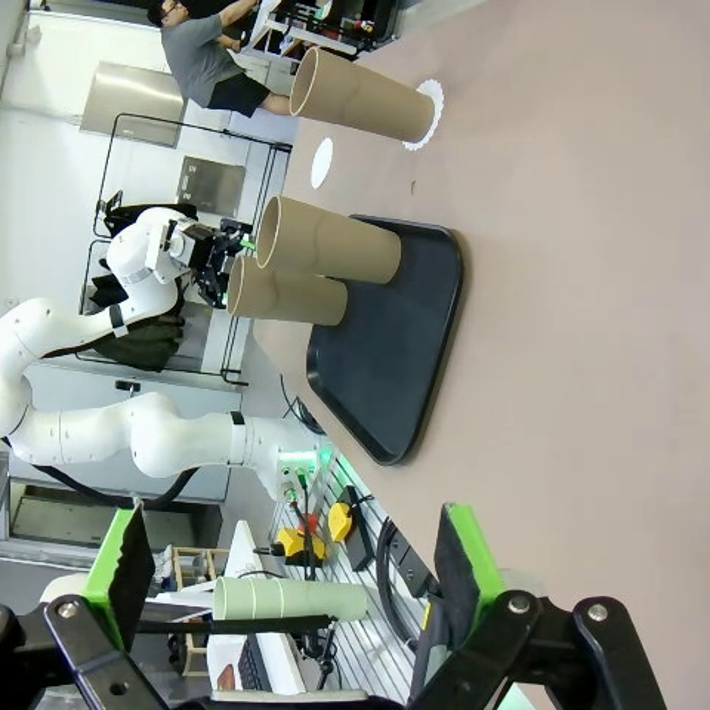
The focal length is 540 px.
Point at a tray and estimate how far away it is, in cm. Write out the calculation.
Location: (373, 366)
Opposite edges: (350, 432), (417, 224)
Apparent span = √((417 - 350)² + (432 - 224)²) = 219 px
True span ≈ 26.4 cm
Depth = focal length · true span / apparent span = 540 · 26.4 / 219 = 65.1 cm
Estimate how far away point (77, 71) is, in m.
3.56
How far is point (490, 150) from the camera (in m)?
0.47
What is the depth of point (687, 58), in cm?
24.2
